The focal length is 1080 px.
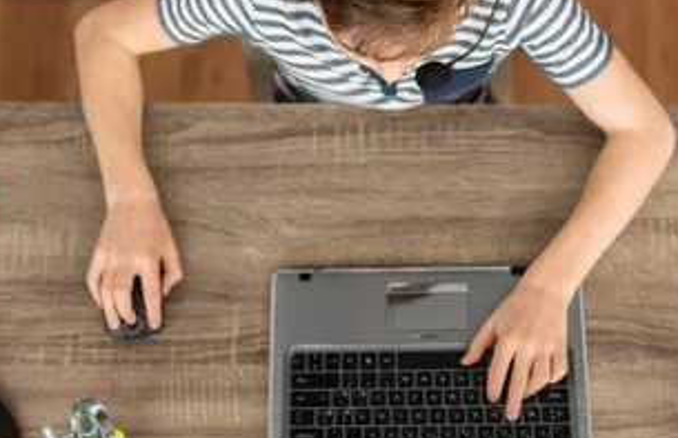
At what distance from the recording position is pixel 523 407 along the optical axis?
112 centimetres

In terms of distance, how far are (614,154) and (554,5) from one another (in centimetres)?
18

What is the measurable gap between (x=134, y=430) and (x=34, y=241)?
0.25m

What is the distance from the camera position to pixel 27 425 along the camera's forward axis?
1.16m

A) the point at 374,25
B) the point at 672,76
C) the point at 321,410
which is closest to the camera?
the point at 374,25

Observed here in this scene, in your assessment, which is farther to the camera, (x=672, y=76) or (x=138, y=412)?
(x=672, y=76)

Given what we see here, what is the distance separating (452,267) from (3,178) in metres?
0.52

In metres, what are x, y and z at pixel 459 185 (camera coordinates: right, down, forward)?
(0.14, -0.04, 1.23)

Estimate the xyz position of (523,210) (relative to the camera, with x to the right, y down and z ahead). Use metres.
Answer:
(0.21, -0.01, 1.22)

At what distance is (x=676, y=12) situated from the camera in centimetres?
214

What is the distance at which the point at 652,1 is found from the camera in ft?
7.04

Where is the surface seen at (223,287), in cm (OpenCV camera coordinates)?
(-13, 8, 120)

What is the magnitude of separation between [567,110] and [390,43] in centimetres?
34

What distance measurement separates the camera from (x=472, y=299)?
3.87 feet

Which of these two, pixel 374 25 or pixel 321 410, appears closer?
pixel 374 25

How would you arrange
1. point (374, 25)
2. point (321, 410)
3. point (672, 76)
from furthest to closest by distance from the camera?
point (672, 76)
point (321, 410)
point (374, 25)

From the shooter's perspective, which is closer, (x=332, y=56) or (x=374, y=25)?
(x=374, y=25)

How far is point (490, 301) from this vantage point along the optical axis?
1175mm

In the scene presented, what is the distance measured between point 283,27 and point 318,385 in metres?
0.40

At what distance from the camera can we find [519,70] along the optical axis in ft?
6.94

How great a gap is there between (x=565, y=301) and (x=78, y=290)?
532mm

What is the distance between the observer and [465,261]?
120 cm

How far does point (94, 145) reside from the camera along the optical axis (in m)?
1.24
